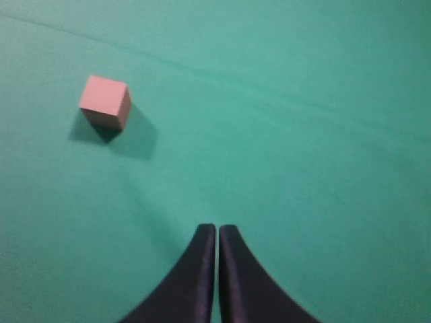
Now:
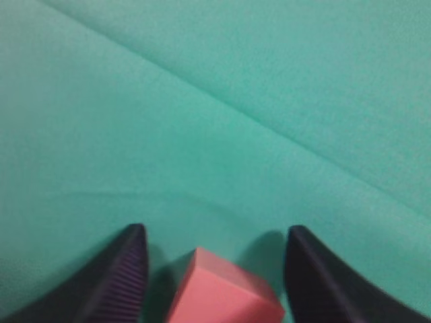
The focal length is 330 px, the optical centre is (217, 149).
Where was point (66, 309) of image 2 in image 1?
on the gripper
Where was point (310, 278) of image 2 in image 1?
on the gripper
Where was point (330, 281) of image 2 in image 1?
on the gripper
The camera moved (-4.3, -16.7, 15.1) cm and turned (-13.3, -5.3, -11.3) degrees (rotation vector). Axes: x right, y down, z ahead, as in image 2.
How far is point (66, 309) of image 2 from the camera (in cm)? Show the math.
Match in image 1: it moves with the camera, so can't triangulate
Estimated depth ≈ 6.8 cm
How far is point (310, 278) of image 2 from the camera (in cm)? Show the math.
Match in image 1: it moves with the camera, so can't triangulate
Estimated depth ≈ 8.1 cm
